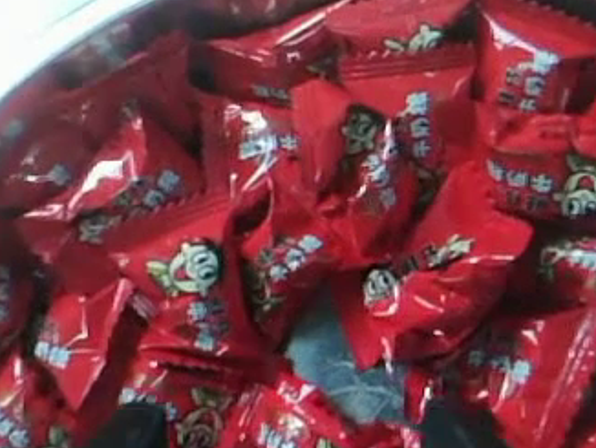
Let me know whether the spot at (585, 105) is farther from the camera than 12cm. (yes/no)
yes
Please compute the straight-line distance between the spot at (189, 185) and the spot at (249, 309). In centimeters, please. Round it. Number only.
3
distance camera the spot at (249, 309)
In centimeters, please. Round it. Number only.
20
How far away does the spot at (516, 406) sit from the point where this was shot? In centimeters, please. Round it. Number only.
17
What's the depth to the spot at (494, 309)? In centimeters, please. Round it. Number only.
19
